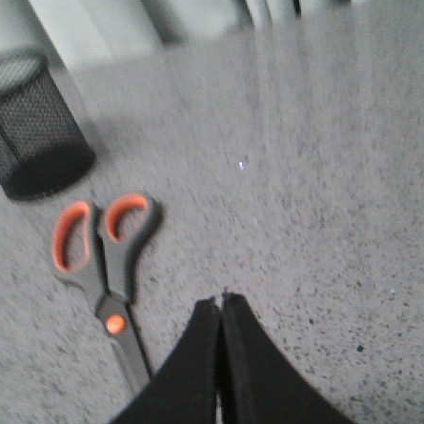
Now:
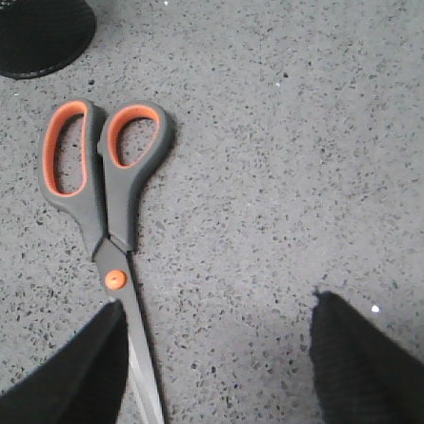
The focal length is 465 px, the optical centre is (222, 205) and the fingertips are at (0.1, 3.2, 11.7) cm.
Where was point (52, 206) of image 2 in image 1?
[61, 282]
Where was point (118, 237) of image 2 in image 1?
[116, 291]
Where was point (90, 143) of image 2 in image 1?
[92, 230]
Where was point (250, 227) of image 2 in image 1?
[230, 265]
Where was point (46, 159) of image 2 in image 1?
[55, 248]
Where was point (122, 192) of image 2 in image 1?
[119, 259]
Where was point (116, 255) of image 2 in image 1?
[116, 306]
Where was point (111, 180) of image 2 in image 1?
[109, 253]
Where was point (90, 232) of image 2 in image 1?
[93, 292]
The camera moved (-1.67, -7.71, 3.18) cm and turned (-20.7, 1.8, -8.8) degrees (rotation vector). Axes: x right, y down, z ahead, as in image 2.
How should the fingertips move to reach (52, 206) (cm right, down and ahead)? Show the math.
Same point in image 1: (61, 282)
Lens distortion: small
Corrected for the turn = (61, 282) rotated by (20.7, -1.8, 8.8) degrees = (45, 85)
Shift in y = 85 - 206 = -121 px
Pixels from centre = 85 - 205 = -120 px
Depth = (focal length × move down - pixels from centre × move ahead) / shift = (465 × (-7.71) - (-120) × 3.18) / (-121) = (-3585.15 - (-381.6)) / (-121) = -3203.55 / (-121) = 26.5 cm
Right of the camera = (x - centre x) × depth / focal length = (52 - 222) × 26.5 / 465 = -9.7 cm
Down from the camera = (y - centre y) × depth / focal length = (206 - 205) × 26.5 / 465 = 0.1 cm
From the fingertips = (right, down, depth) - fingertips = (-9.7, 0.1, 26.5) - (0.1, 3.2, 11.7) = (-9.8, -3.1, 14.8) cm
Is that point where the fingertips would close? no
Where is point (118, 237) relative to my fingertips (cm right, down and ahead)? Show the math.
Same point in image 1: (116, 291)
Lens distortion: small
Corrected for the turn = (116, 291) rotated by (20.7, -1.8, 8.8) degrees = (101, 103)
Shift in y = 103 - 237 = -134 px
Pixels from centre = 103 - 205 = -102 px
Depth = (focal length × move down - pixels from centre × move ahead) / shift = (465 × (-7.71) - (-102) × 3.18) / (-134) = (-3585.15 - (-324.36)) / (-134) = -3260.79 / (-134) = 24.3 cm
Right of the camera = (x - centre x) × depth / focal length = (118 - 222) × 24.3 / 465 = -5.4 cm
Down from the camera = (y - centre y) × depth / focal length = (237 - 205) × 24.3 / 465 = 1.7 cm
From the fingertips = (right, down, depth) - fingertips = (-5.4, 1.7, 24.3) - (0.1, 3.2, 11.7) = (-5.5, -1.5, 12.6) cm
Is that point where the fingertips would close? no
